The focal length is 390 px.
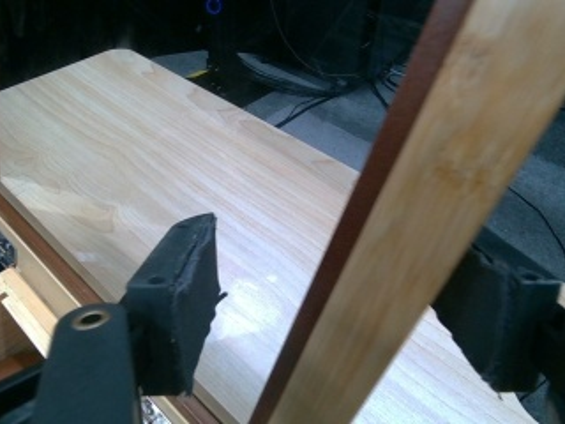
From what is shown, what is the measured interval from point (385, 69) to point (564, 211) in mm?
881

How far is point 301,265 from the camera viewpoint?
27.9 centimetres

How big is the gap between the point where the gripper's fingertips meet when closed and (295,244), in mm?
180

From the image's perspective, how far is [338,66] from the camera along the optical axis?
5.002ft

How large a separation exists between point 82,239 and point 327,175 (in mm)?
204

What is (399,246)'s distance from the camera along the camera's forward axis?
74 mm

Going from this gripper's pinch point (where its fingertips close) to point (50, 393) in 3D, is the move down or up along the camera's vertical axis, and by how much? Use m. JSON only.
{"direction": "down", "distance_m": 0.018}

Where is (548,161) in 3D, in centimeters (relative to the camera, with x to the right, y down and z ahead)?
(96.9, -18.3, 137.3)

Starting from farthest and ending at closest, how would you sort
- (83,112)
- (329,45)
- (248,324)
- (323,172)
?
(329,45) → (83,112) → (323,172) → (248,324)

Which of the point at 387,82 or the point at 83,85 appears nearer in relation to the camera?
the point at 83,85

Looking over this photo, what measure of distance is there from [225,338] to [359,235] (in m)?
0.187

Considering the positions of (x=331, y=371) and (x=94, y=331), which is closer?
(x=94, y=331)

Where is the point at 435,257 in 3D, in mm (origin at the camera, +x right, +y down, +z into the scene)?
(25, 7, 61)

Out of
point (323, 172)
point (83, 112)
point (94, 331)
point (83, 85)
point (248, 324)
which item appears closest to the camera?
point (94, 331)

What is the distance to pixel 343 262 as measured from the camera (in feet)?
0.266

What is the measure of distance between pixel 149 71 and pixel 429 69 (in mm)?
448

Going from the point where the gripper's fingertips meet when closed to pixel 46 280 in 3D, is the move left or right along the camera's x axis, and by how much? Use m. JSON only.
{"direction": "left", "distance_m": 0.114}

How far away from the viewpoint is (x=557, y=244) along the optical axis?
1126 mm

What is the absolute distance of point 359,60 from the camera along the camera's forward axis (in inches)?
58.76

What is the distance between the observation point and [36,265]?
0.173 metres

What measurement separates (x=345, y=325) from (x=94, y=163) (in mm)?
322

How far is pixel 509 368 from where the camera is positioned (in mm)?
72

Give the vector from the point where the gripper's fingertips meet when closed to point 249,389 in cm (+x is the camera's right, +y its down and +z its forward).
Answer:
(-3.0, 9.6, 10.9)

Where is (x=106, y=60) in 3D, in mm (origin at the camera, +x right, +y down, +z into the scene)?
(-210, -181, 461)

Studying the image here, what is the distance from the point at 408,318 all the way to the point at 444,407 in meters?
0.180

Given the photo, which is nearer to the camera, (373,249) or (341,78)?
(373,249)

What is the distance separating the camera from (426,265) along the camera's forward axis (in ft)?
0.213
